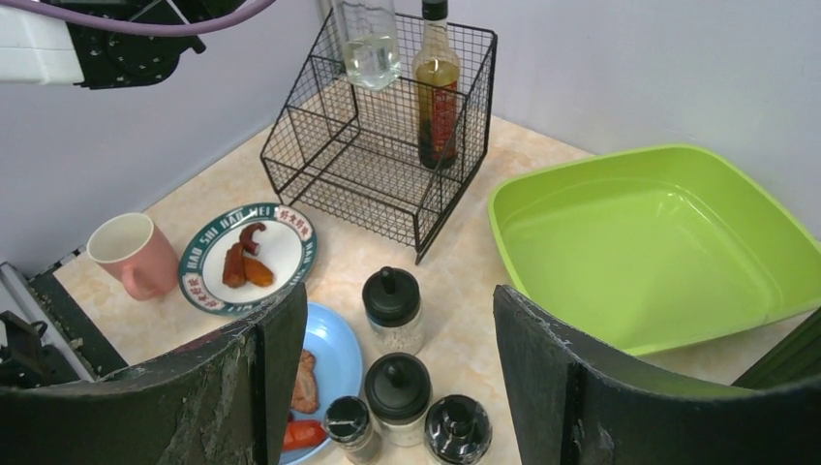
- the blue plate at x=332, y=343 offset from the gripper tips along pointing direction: 154 mm
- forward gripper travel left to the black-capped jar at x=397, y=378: 63 mm
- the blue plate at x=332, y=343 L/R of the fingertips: Left
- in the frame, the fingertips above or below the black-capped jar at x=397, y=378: Above
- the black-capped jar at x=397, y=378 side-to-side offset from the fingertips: Left by 8 mm
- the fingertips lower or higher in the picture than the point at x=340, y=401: Higher
